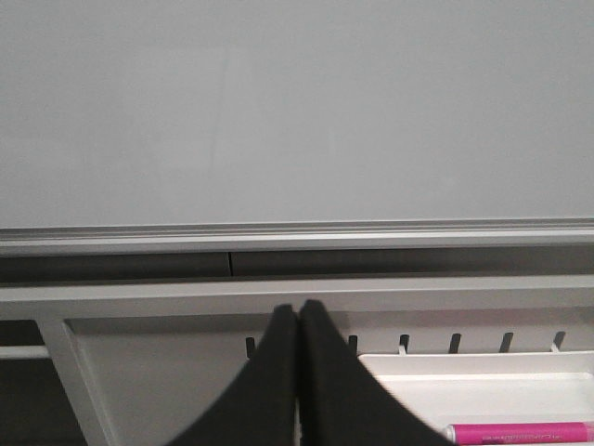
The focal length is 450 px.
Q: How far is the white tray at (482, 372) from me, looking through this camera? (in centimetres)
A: 37.3cm, roughly.
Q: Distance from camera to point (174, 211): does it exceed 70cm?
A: no
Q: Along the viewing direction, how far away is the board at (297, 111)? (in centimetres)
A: I'd say 25.7cm.
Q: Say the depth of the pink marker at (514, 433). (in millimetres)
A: Depth: 329mm.
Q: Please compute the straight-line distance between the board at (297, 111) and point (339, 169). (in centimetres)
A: Roughly 4.4cm.
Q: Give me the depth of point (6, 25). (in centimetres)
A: The depth is 23.1cm.
